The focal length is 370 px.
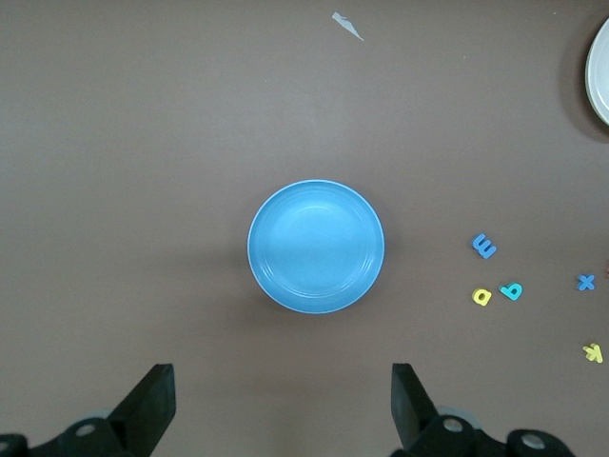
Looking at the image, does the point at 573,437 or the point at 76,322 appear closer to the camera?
the point at 76,322

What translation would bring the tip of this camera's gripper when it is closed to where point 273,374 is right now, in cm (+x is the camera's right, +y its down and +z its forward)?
(-4.4, 16.4, 42.3)

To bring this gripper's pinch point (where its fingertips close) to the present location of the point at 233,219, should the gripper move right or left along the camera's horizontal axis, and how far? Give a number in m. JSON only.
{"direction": "left", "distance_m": 0.099}

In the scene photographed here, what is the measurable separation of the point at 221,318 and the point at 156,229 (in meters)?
0.166

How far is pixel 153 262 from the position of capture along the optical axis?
0.554m

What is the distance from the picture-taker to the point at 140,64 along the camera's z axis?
20.09 inches

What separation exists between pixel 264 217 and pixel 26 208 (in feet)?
1.148

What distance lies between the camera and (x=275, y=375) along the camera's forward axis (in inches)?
23.13

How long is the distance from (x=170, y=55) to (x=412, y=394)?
0.540 meters

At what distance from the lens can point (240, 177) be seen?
53.9 centimetres

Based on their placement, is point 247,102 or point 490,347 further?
point 490,347

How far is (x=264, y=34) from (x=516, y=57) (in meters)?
0.362

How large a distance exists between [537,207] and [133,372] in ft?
2.227

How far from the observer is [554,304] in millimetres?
585

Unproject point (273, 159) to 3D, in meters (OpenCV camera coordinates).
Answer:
(-0.049, -0.106, 0.536)

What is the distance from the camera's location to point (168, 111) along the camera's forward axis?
1.710ft

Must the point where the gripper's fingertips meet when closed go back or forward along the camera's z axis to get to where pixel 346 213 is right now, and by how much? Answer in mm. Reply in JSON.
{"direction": "forward", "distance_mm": 381}

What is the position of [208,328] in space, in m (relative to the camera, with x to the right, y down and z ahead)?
(-0.153, 0.149, 0.572)

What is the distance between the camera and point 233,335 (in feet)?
1.887

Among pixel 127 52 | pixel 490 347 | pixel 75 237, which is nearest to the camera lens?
pixel 127 52

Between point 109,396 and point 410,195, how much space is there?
568 mm

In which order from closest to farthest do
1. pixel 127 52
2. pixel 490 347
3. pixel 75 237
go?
pixel 127 52 < pixel 75 237 < pixel 490 347

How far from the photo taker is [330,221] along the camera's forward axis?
0.547 m

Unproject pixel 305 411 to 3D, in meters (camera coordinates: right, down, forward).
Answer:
(-0.002, 0.292, 0.599)

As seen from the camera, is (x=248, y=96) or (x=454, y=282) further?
(x=454, y=282)

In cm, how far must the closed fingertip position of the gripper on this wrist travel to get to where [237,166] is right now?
41.5

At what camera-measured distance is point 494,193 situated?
555 mm
